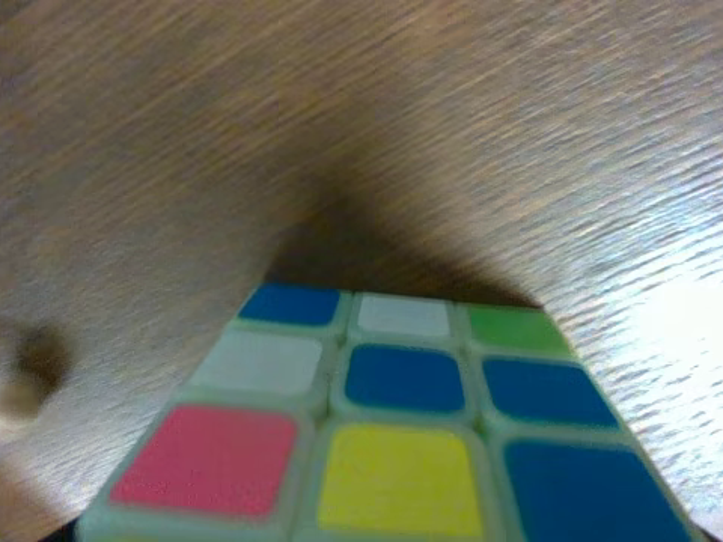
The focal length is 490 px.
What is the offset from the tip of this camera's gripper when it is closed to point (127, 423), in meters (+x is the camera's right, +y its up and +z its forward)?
(-0.053, 0.001, 0.014)

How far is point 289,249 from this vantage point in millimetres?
92

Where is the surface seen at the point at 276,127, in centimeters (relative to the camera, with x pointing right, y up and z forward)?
(-1.5, 2.5, 8.4)

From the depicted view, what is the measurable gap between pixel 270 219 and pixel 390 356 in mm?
36

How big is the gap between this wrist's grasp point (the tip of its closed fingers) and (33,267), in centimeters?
7.5

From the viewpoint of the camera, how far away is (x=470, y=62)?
0.078m

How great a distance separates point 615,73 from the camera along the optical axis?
0.253 ft

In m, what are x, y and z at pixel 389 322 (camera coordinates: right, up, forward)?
(0.005, -0.009, 0.080)

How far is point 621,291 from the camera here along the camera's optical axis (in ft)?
0.293

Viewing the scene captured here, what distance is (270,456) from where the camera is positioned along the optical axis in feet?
0.167

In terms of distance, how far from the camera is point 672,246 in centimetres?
8.6

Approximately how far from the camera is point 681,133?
7.9 centimetres

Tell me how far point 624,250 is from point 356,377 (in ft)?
0.183

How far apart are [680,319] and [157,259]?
10.0 cm

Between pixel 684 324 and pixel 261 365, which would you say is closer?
pixel 261 365

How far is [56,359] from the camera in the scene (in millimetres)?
104

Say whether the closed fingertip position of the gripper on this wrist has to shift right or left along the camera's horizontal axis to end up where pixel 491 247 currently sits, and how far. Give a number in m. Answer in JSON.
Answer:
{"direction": "right", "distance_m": 0.022}

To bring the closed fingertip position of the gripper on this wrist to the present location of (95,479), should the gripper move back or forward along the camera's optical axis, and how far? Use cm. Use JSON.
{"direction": "forward", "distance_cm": 2.0}

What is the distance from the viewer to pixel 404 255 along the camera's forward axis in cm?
9.0

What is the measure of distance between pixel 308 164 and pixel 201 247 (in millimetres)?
26

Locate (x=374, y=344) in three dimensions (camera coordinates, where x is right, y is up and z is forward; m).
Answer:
(0.002, -0.011, 0.072)

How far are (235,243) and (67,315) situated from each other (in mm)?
40
